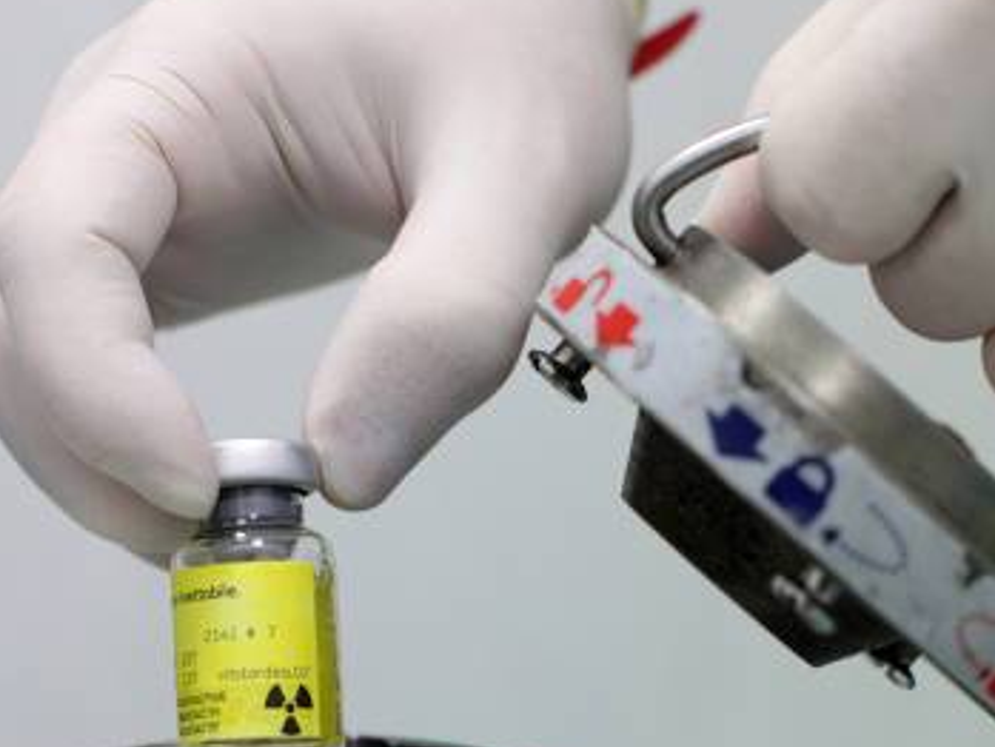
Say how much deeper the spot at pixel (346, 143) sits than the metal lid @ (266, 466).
The spot at pixel (346, 143) is farther by 10.5 cm.
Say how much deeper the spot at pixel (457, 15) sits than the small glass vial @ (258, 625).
The spot at pixel (457, 15) is farther by 11.8 cm.
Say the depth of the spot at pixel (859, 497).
I'd estimate 40.9 cm.
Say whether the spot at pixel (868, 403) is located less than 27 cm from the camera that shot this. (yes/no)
no
